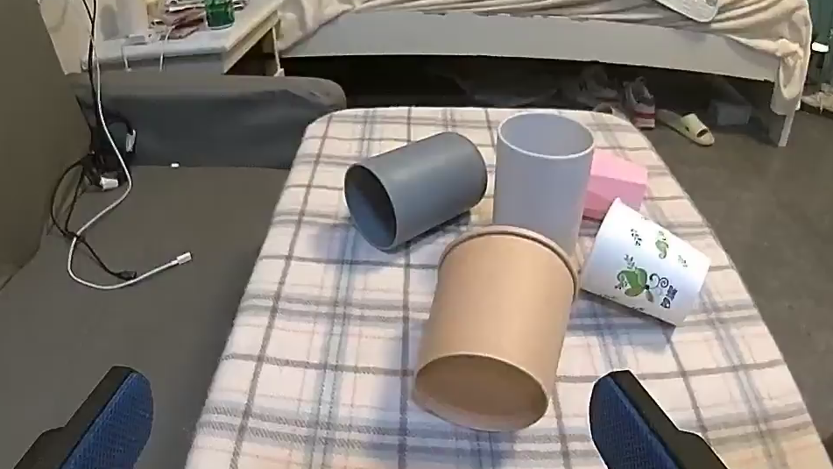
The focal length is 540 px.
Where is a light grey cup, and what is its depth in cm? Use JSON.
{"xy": [543, 169], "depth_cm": 34.3}
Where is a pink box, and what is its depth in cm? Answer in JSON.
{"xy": [617, 182], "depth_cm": 40.8}
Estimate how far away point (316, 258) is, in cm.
42.3
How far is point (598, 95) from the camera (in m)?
1.73
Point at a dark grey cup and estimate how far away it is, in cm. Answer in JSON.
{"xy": [416, 188], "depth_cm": 40.1}
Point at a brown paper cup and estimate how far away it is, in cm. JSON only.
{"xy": [499, 331], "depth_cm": 25.4}
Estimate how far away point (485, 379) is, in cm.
25.4
